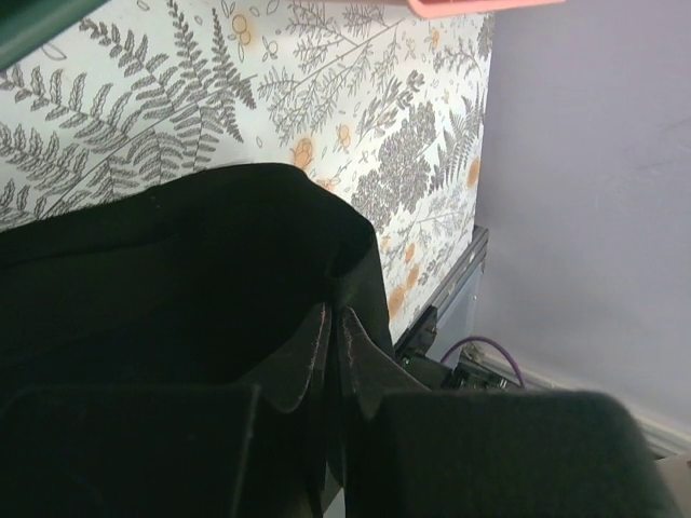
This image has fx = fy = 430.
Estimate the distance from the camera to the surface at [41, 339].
16.5 centimeters
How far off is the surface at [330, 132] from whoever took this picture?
28.1 centimeters
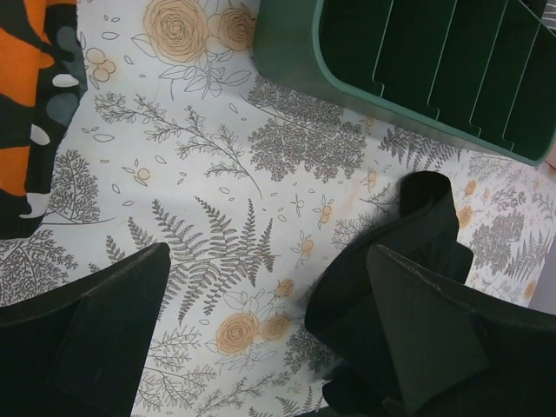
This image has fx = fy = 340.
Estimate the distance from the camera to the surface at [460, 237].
44.5 centimeters
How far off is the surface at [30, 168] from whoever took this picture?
15.4 centimeters
